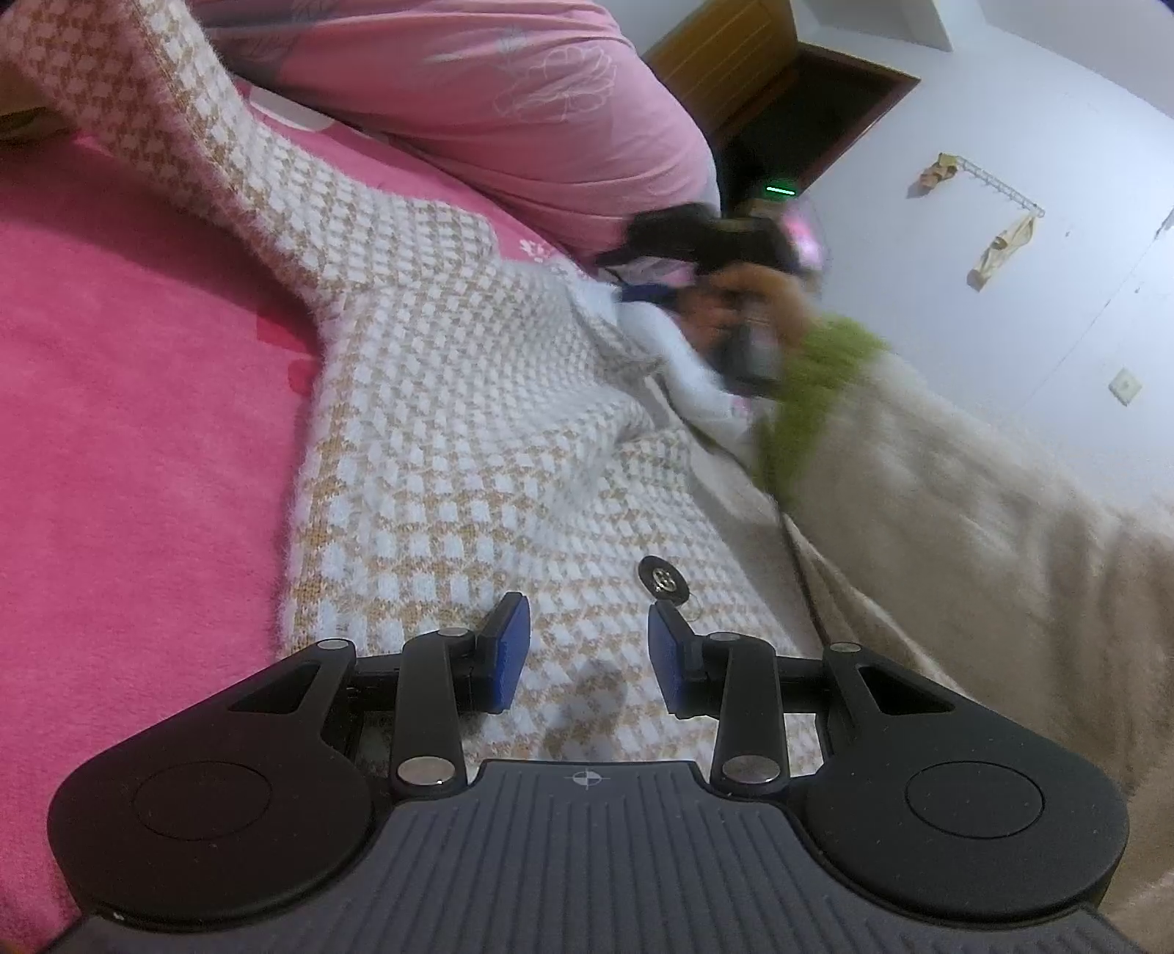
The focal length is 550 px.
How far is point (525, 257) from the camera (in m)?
0.555
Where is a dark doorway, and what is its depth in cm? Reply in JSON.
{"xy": [814, 118], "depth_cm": 196.6}
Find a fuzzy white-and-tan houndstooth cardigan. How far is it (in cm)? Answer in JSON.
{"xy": [454, 411], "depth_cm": 22.6}
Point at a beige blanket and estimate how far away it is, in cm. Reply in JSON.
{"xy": [489, 416], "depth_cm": 24.9}
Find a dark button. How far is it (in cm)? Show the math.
Pixel: (662, 577)
Edge pixels: (643, 559), (683, 603)
Span in pixels = sqrt((683 - 643)**2 + (603 - 559)**2) = 59 px
Real span ~ 2.7 cm
Depth = focal length * real span / span in pixels = 550 * 2.7 / 59 = 25.2 cm
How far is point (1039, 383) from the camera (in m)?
1.196
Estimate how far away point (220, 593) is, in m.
0.104
